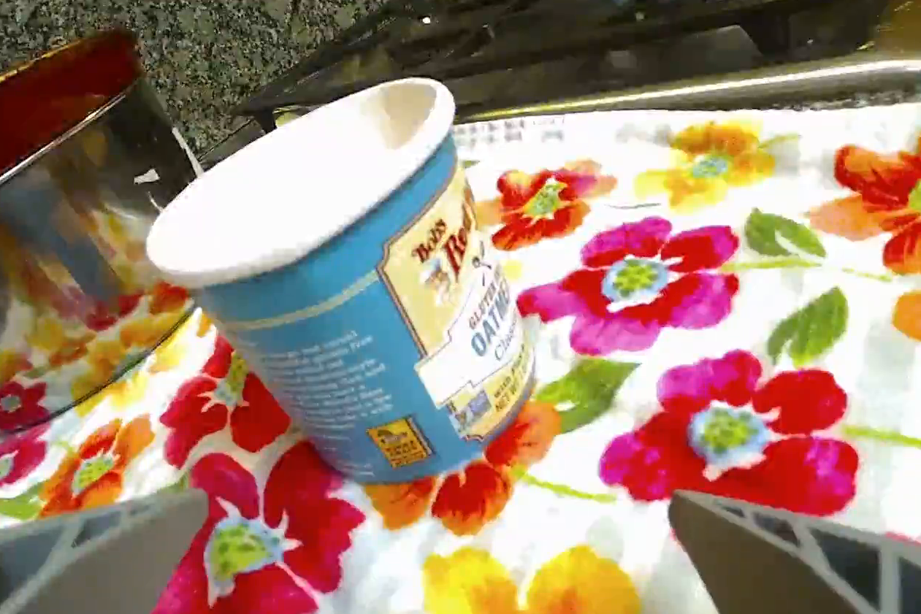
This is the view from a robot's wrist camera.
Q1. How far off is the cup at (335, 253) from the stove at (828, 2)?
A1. 9.8 inches.

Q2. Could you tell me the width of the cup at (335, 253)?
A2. 2.7 inches.

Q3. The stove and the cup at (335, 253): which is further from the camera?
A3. The stove.

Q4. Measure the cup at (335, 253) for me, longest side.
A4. 4.4 inches.

